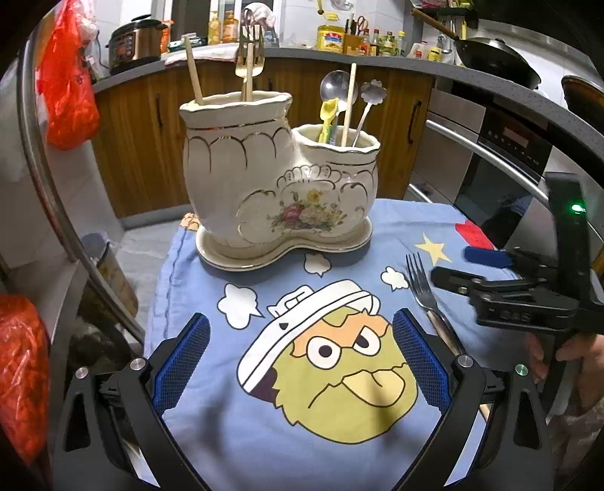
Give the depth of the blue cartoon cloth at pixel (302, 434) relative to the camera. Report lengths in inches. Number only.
4.7
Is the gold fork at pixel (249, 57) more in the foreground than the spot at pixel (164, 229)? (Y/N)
Y.
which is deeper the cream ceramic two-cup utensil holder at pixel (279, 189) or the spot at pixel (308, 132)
spot at pixel (308, 132)
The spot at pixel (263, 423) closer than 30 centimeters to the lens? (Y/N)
Y.
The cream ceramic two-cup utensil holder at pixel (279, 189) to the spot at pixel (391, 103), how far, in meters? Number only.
0.765
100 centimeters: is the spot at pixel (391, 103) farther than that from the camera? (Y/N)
N.
